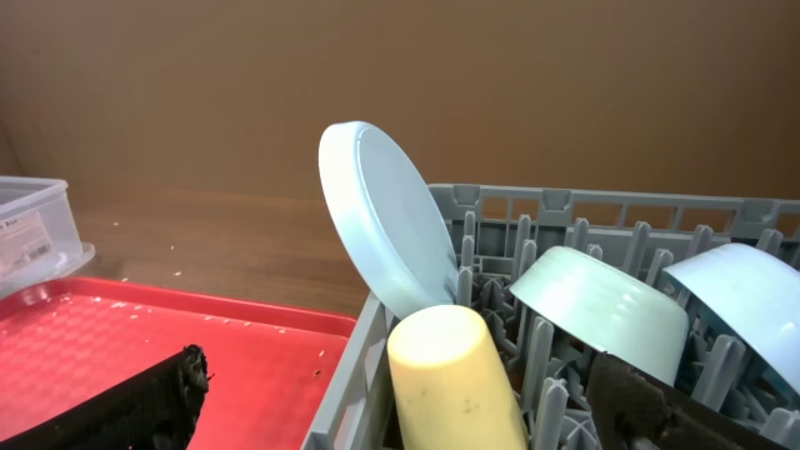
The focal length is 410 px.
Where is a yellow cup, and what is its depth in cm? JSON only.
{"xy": [459, 413], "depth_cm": 20.6}
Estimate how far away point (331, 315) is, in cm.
38.6
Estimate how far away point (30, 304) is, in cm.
43.1
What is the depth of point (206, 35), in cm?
62.7
